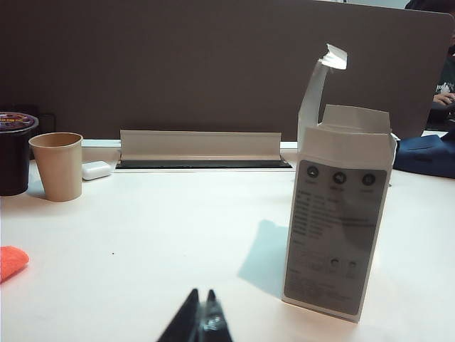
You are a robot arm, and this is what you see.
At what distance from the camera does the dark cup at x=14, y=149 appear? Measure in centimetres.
48.3
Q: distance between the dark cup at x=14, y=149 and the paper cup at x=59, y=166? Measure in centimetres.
7.1
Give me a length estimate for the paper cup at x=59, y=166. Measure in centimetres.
11.0
